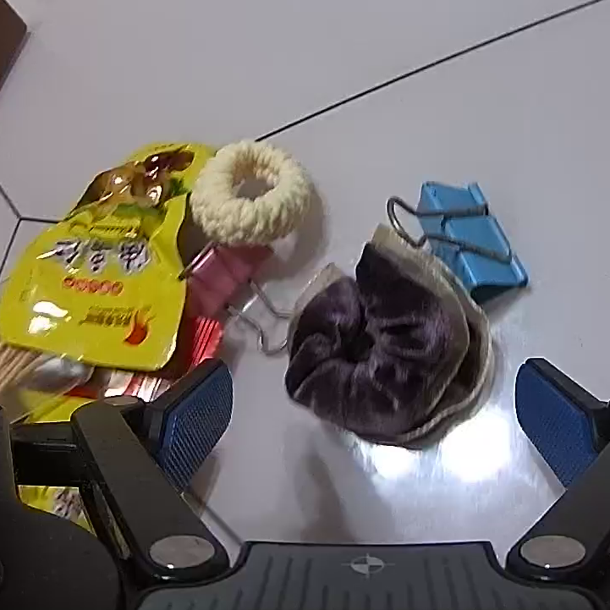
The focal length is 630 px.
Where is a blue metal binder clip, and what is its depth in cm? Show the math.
Position in the image: (459, 226)
Edge pixels: (423, 184), (487, 300)
Size in the image = √((487 - 423)² + (300 - 184)²) = 132 px
True size ≈ 4.4 cm
Depth = focal length · true size / size in the image = 630 · 4.4 / 132 = 21.0 cm
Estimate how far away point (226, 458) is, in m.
0.206
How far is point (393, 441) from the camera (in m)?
0.195
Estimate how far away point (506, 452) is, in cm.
18.6
